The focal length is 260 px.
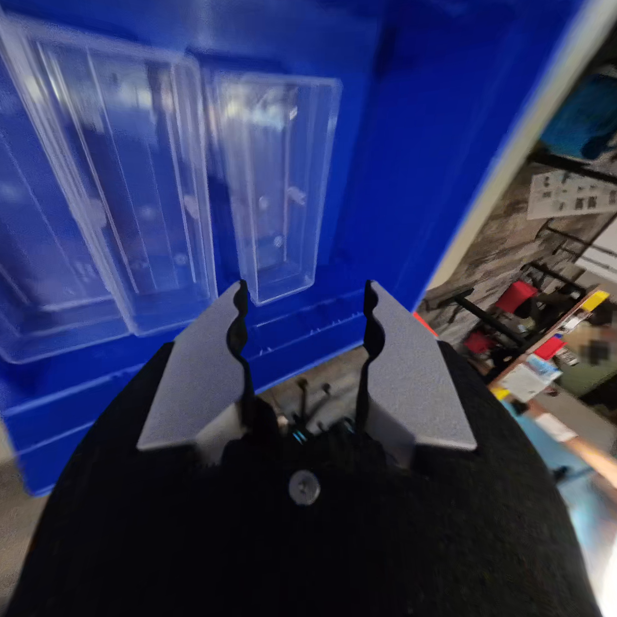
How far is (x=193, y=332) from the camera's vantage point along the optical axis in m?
0.095

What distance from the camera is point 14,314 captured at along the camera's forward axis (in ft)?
0.488

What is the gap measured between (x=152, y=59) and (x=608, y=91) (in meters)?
2.125

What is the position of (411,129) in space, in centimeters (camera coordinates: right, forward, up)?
(7.6, 19.0, 13.1)

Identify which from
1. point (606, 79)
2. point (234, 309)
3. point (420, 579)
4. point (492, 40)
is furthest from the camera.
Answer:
point (606, 79)

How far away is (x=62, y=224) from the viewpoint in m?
0.145

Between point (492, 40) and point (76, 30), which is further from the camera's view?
point (492, 40)

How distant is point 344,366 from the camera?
2.194 m

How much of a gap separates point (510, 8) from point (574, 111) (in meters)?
1.992

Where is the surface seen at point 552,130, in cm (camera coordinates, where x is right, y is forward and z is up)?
(135.2, 143.4, 98.5)

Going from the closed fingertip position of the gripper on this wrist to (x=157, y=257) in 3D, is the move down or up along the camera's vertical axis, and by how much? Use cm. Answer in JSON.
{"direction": "up", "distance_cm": 2.1}

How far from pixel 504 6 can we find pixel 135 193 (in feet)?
0.706

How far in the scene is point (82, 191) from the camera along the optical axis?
0.465ft

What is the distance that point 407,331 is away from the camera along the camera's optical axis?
0.095 meters

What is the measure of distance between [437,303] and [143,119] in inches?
106.23

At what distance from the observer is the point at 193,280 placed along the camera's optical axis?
21.1 cm

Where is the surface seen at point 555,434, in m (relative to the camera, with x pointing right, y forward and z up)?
(3.821, 4.010, -1.959)

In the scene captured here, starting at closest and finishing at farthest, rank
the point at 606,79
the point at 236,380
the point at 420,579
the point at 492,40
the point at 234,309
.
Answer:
the point at 420,579 → the point at 236,380 → the point at 234,309 → the point at 492,40 → the point at 606,79

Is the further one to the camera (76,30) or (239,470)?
(76,30)

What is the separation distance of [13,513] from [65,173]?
1.758 metres

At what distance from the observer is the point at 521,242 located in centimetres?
270.1

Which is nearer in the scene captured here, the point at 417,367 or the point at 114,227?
the point at 417,367

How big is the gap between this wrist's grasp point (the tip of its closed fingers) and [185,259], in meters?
0.105

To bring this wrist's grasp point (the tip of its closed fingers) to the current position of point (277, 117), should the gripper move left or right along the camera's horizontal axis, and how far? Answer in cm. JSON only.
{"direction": "left", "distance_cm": 2.0}

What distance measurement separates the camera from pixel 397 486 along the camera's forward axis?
0.162 feet

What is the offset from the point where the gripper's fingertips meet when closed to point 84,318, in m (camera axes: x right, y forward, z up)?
(-0.145, 0.017, -0.022)

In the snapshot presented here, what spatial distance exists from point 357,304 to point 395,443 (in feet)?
0.640
